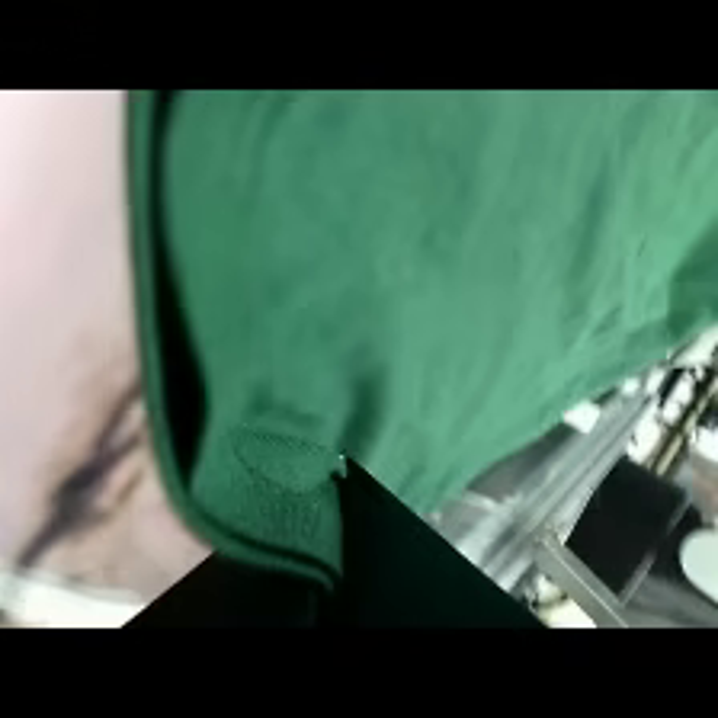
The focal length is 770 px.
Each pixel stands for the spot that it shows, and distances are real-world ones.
d(the spot at column 514, row 472, the spot at column 681, row 575): 11.4 in
the spot at column 665, row 495 ↔ the spot at column 671, row 456 distance: 93.9 in
the spot at column 633, row 466 vs the spot at column 671, row 456 closest: The spot at column 633, row 466
the spot at column 520, row 546 or the spot at column 674, row 488 nearer camera: The spot at column 520, row 546
proximity winner the spot at column 514, row 472 vs the spot at column 681, row 575: The spot at column 514, row 472
sensor-to-spot at column 665, row 495 distance: 27.3 in
line length the spot at column 633, row 466 to the spot at column 520, row 546: 8.4 in
